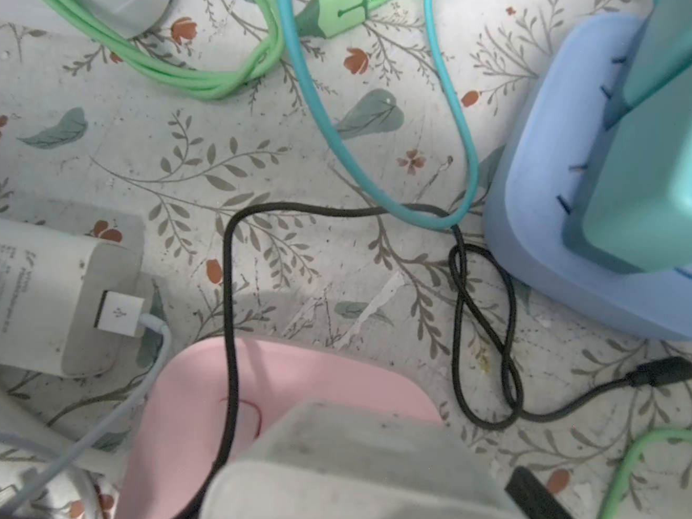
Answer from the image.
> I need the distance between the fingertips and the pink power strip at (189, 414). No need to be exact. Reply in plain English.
Estimated at 6 centimetres.
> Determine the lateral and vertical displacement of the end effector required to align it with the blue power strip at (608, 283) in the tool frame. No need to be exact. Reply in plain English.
Translate 8 centimetres to the right and 4 centimetres up.
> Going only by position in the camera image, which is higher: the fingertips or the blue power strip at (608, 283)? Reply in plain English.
The blue power strip at (608, 283) is higher in the camera image.
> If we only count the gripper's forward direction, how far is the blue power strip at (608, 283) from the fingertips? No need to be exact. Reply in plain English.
Approx. 4 centimetres.
